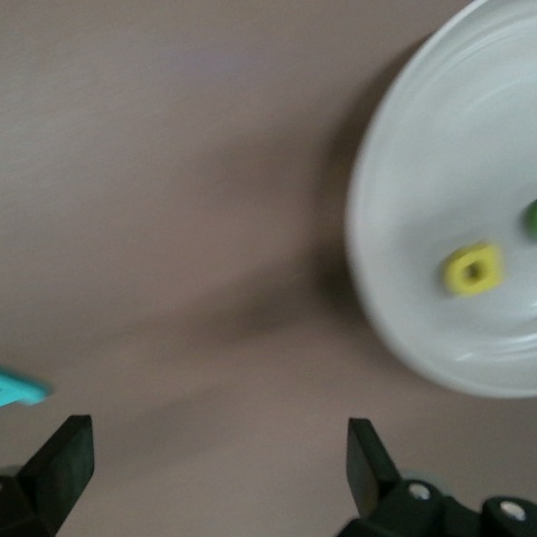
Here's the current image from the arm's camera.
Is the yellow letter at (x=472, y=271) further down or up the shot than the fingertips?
up
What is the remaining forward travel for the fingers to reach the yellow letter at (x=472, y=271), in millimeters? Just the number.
65
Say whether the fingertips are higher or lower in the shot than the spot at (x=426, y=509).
higher
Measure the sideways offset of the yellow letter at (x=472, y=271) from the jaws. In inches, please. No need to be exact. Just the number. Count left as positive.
-5
